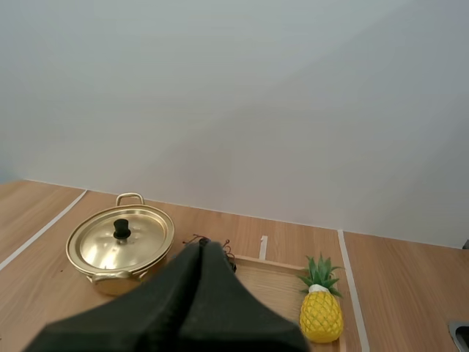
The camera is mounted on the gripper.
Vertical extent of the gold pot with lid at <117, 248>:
100 mm
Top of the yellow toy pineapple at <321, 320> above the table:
73 mm
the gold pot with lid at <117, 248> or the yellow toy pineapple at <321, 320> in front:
the yellow toy pineapple
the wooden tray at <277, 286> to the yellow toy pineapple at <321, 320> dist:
116 mm
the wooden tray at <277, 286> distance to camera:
483 mm
